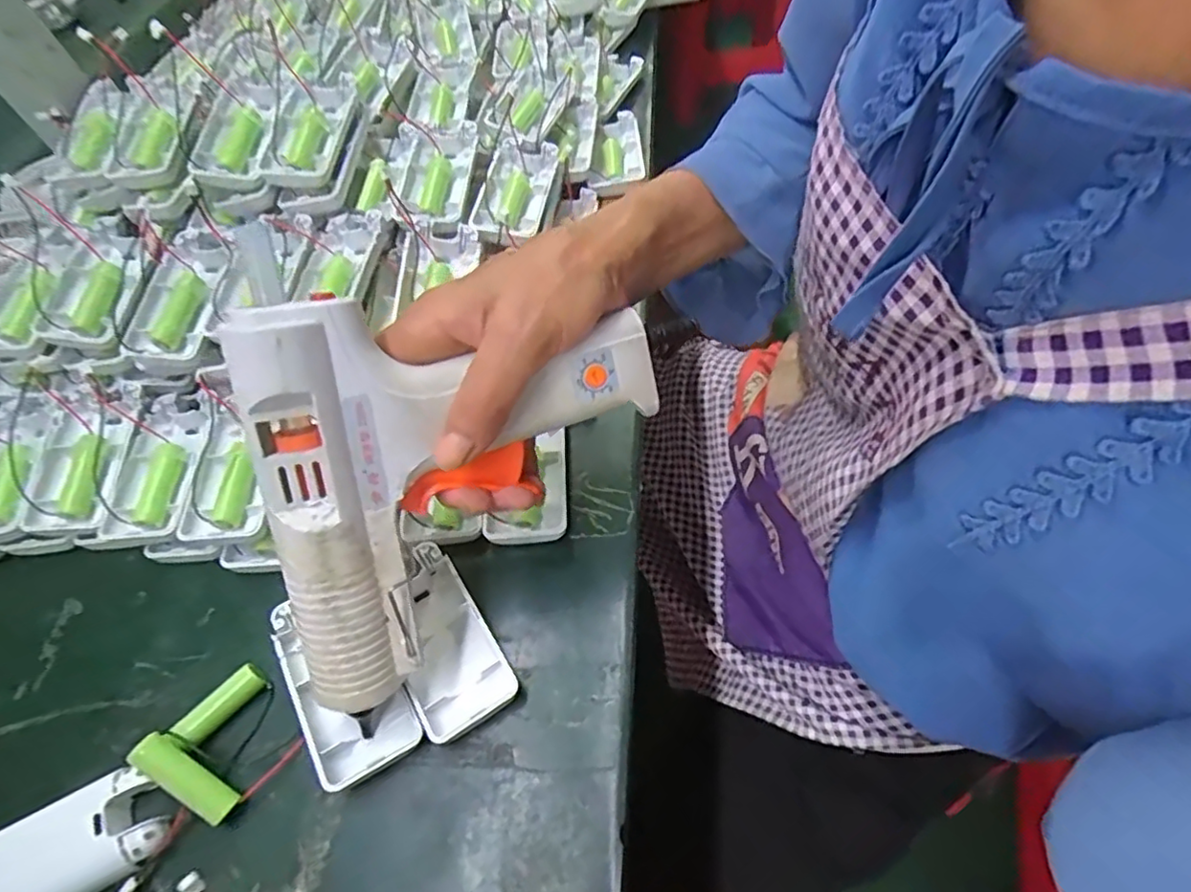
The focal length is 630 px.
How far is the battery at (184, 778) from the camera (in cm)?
27.8
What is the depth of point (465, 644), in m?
0.30
